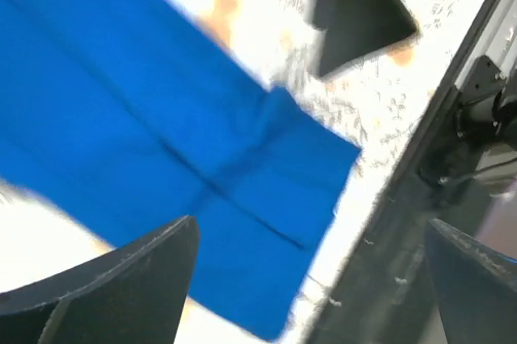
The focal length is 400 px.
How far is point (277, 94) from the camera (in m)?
0.383
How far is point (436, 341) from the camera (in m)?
0.445
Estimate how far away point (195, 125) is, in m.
0.353
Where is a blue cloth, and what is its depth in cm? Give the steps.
Location: (125, 118)
Endpoints: (80, 220), (199, 33)
Size in the image = √((199 - 80)² + (220 - 33)²) = 222 px
True size ≈ 19.2 cm
Depth = focal length × true size / size in the image = 400 × 19.2 / 222 = 34.6 cm
